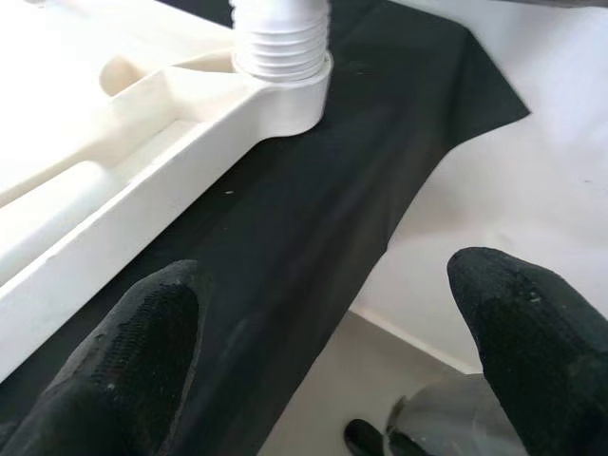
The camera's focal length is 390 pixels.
If you measured from the camera, would the point at (323, 81) or the point at (486, 45) be closer?
The point at (323, 81).
Range to the point at (168, 327) in centimeters?
7.6 centimetres.
Estimate how far from the lens the point at (313, 133) is. (Unit: centimeters)
26.7 centimetres.
Roughly how far is the point at (486, 45) from the point at (168, 327) in the actual scene in centimeters?
42.6 centimetres.
Depth check: is the point at (515, 132) in front of the point at (581, 402) from the camera's point of view?
No.
What's the camera depth reading for the point at (303, 27) in centimeters?
20.5 centimetres.
